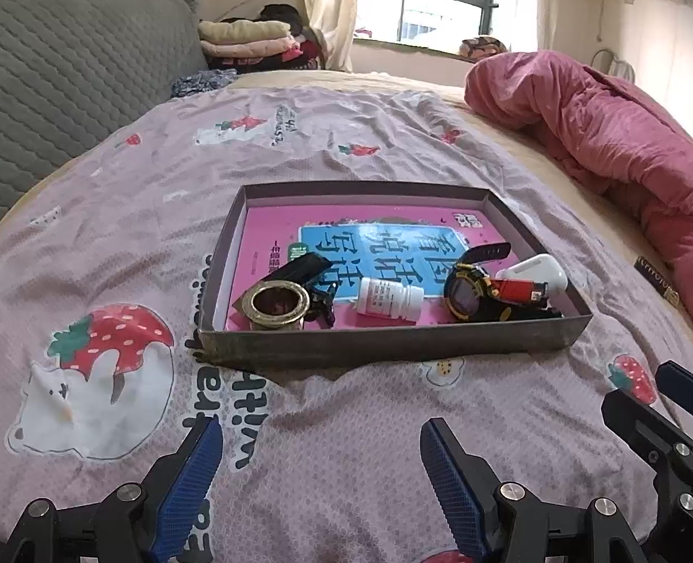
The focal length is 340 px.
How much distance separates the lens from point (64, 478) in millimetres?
130

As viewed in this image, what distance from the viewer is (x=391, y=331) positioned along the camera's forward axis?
20.8 cm

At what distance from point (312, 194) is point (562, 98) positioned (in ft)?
2.57

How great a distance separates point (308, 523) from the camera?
0.14 m

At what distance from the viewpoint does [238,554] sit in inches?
5.00

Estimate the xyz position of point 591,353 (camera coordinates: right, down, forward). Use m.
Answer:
(0.220, 0.054, 0.244)

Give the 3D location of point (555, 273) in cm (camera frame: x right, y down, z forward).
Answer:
(17.5, -1.3, 24.9)

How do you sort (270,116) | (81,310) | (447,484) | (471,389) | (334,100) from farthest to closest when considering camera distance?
(334,100) → (270,116) → (81,310) → (471,389) → (447,484)

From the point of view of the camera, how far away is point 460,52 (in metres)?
2.38

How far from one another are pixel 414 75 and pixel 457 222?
2.79 metres

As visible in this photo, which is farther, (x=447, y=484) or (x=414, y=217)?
(x=414, y=217)

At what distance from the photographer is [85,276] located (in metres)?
0.26

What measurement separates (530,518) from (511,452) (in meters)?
0.14

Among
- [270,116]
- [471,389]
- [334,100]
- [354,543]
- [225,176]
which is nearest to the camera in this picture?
[354,543]

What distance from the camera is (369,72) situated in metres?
2.50

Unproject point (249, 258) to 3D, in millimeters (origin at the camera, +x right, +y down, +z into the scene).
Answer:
(-87, -22, 303)

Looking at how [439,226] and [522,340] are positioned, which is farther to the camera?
[439,226]

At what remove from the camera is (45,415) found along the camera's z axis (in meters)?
0.15

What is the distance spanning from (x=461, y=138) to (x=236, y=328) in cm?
60.5

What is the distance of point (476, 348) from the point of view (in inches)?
9.08

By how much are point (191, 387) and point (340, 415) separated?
0.10 m

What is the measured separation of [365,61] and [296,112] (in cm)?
229.5

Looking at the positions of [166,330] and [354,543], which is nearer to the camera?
[354,543]
